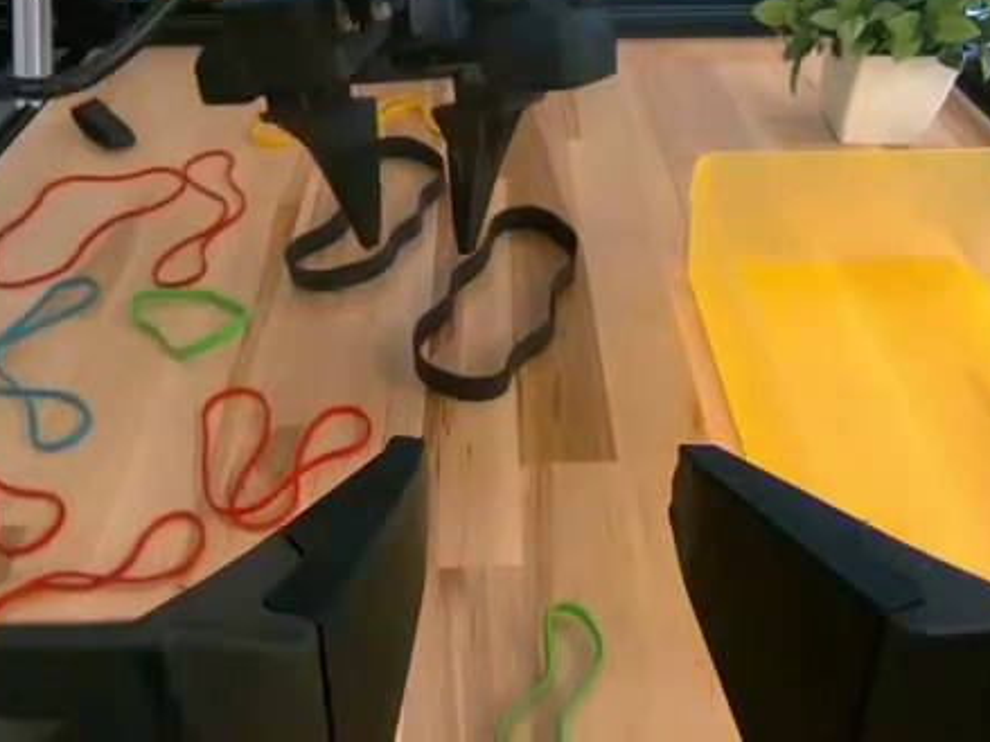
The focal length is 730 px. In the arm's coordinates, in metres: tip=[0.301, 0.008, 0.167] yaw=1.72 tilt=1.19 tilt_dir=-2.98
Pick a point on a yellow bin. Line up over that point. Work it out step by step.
Yellow bin: at (955, 332)
Spot straight below the gripper: below the picture
Error right in the picture ≈ 0.222 m
Error up in the picture ≈ 0.212 m
Picture right, in the arm's axes = (cos(yaw), sin(yaw)) = (cos(1.72), sin(1.72)) = (-0.149, 0.989)
Picture up, in the arm's axes = (-sin(yaw), cos(yaw)) = (-0.989, -0.149)
Move = error right * picture right + error up * picture up = 0.222 * (-0.149, 0.989) + 0.212 * (-0.989, -0.149) = (-0.243, 0.188) m
Target = tip + move = (0.301, 0.008) + (-0.243, 0.188) = (0.058, 0.196) m
Distance to move = sqrt((-0.243)^2 + 0.188^2) = 0.307 m
Lined up already (within 0.02 m)? 0.307 >= 0.02, so no
